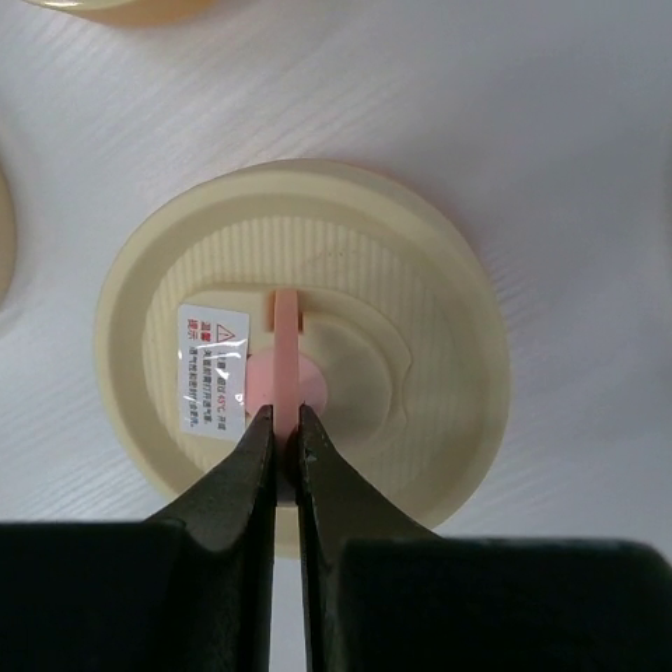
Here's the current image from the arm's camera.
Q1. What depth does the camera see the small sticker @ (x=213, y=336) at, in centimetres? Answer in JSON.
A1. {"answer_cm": 13.8}

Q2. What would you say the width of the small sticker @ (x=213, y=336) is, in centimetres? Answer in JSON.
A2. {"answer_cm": 1.7}

